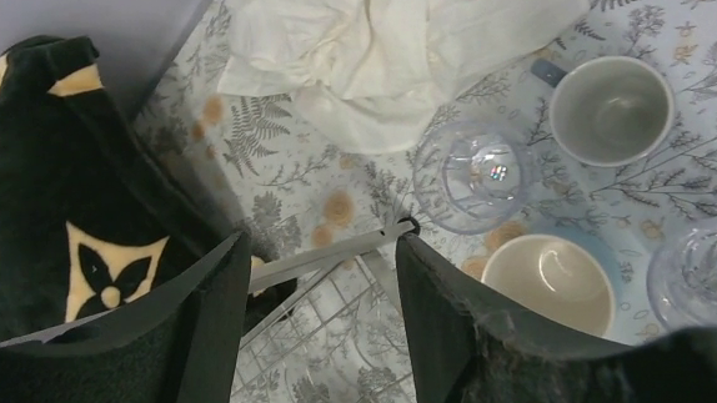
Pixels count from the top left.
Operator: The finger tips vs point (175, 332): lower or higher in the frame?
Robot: higher
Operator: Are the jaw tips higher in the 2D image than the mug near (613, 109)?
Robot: no
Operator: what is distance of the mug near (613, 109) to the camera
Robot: 372 mm
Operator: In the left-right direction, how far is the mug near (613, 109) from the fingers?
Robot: 221 mm to the right
